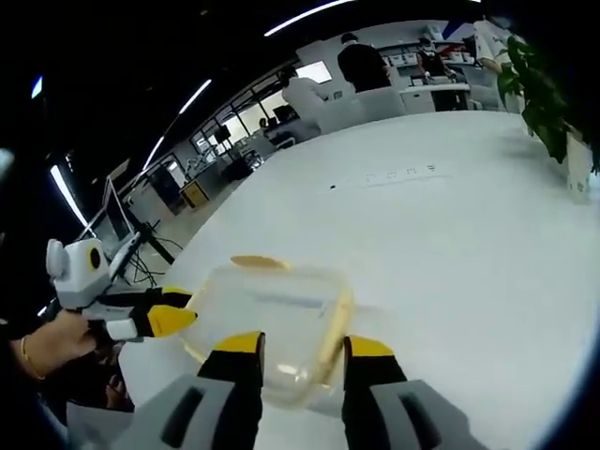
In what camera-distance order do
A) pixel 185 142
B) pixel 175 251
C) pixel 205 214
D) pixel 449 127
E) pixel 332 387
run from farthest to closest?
pixel 185 142 → pixel 205 214 → pixel 175 251 → pixel 449 127 → pixel 332 387

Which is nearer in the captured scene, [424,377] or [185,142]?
[424,377]

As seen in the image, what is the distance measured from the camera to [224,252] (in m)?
0.408

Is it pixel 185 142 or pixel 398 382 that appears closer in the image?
pixel 398 382

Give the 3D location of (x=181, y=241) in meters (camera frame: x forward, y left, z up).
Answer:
(2.929, 2.055, -0.012)

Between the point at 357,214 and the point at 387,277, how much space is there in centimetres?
13.2

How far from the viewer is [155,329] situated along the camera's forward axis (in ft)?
0.449

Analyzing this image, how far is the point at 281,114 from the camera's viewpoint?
3.390 meters

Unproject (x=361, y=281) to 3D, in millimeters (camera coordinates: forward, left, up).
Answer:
(209, -67, -46)

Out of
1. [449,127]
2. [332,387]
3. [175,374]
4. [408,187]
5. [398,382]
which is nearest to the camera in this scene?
[398,382]

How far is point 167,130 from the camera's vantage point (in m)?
3.498

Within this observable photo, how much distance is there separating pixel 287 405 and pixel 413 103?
2637 mm

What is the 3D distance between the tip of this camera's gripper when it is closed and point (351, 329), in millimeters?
66

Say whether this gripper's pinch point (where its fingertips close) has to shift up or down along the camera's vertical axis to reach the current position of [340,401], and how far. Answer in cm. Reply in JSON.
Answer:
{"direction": "down", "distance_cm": 8.1}

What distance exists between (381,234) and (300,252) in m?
0.120

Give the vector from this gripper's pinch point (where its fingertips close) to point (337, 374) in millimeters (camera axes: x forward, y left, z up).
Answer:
(11, -20, -60)

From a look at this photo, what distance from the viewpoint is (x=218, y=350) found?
0.079 m

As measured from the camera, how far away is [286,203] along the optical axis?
448 mm

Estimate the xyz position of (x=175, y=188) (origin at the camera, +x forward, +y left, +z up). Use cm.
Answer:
(470.7, 362.4, 149.6)

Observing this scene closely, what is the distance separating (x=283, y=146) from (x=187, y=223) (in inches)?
101.41

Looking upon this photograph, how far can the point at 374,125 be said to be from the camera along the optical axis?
700mm

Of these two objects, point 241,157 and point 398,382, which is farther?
point 241,157

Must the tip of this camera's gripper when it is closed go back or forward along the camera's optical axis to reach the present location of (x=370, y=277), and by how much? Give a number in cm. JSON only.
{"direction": "forward", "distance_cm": 8.0}

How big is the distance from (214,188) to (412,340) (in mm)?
4726

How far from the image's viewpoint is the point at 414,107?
1.623 metres

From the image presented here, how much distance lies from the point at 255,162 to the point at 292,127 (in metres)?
1.250

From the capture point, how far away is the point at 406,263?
0.196 m
